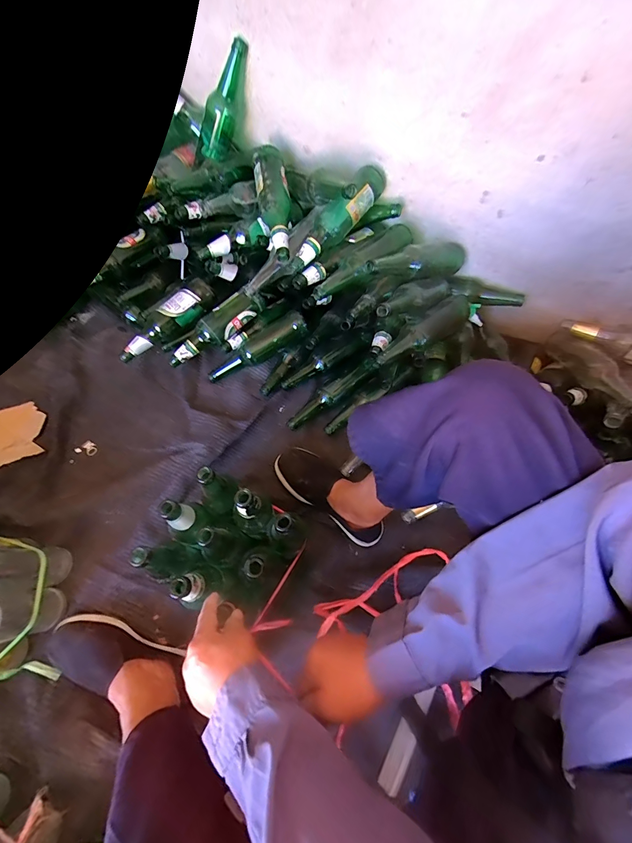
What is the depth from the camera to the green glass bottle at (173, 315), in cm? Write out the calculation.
Edges: (120, 358), (212, 287)
True size across the view ~ 27.3 cm
Apparent size = sqrt((212 - 120)**2 + (358 - 287)**2) = 116 px
Focal length ~ 360 px
Depth = focal length * true size / apparent size = 360 * 27.3 / 116 = 84.7 cm
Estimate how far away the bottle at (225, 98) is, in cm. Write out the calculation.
Edges: (241, 36), (210, 160)
True size across the view ~ 26.9 cm
Apparent size = sqrt((241 - 210)**2 + (160 - 36)**2) = 128 px
Depth = focal length * true size / apparent size = 360 * 26.9 / 128 = 75.7 cm
